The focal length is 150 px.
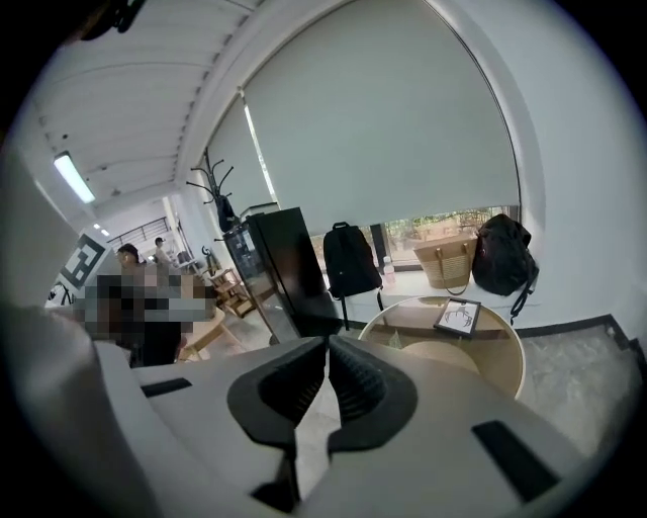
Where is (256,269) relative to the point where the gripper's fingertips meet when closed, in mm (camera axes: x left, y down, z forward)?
(418, -3, 778)

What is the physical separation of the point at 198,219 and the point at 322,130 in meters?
2.913

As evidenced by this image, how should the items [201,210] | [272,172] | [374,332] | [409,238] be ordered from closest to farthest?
[374,332] < [409,238] < [272,172] < [201,210]

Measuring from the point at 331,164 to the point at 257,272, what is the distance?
0.914 m

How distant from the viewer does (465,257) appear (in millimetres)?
674

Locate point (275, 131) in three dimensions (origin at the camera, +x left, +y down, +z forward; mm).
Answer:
(457, -1176, 1101)

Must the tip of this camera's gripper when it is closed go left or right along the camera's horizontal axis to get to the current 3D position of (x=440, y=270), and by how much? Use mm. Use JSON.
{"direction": "right", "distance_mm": 658}

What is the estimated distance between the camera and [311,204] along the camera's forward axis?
124.4 centimetres

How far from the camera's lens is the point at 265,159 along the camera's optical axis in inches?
50.68

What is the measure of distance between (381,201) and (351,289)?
63.8cm

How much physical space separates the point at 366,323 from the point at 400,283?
0.439m

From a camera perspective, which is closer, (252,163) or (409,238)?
(409,238)

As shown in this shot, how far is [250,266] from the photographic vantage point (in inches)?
35.88

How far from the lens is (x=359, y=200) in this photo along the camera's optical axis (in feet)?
3.381

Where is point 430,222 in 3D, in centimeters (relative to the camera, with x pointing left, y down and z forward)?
(-72.6, -27.5, 93.5)

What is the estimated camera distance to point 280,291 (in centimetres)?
86.5

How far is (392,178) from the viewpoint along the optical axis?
85.4 centimetres

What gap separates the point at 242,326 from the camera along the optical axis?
189.8cm

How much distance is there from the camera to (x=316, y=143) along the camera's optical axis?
98.9 cm

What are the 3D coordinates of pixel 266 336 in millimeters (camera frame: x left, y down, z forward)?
(674, 846, 1567)

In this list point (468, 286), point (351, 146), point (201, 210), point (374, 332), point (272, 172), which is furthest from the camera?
point (201, 210)

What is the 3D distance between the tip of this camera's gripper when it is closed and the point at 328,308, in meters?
1.172

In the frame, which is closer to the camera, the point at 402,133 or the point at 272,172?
the point at 402,133

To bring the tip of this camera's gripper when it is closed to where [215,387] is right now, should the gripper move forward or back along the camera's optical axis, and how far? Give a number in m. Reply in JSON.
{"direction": "back", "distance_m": 0.063}

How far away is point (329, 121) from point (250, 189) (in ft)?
3.770

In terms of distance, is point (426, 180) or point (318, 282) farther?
point (318, 282)

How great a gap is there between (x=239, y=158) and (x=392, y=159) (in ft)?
5.552
